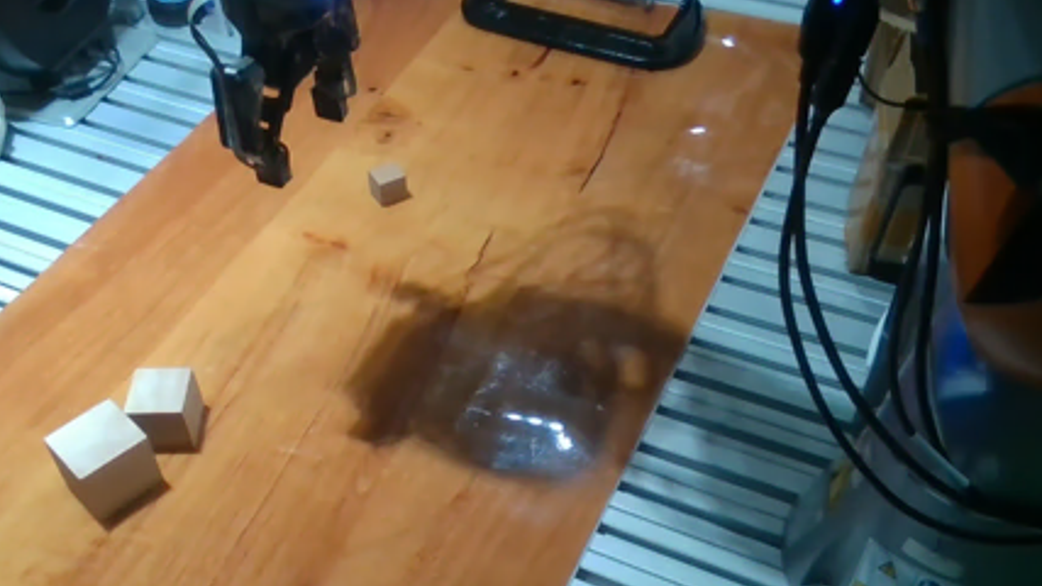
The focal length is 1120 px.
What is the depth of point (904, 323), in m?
0.721
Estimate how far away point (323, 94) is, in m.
0.859
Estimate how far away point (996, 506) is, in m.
0.657
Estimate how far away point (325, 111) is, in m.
0.870
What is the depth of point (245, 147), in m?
0.765
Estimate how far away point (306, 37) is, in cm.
77.9
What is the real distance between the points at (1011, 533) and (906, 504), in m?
0.060
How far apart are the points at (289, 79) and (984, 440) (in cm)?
49.9
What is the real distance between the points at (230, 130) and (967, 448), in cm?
51.2
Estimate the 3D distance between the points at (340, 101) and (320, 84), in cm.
1.9
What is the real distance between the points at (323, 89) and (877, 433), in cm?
47.0
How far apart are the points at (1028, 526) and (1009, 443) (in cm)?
5.0
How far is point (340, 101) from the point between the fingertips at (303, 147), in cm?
4.7
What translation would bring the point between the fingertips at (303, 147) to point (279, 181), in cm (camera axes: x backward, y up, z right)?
3.5, -3.2, -1.3
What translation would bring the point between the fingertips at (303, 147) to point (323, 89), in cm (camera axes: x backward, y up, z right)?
-0.9, 4.7, 1.4
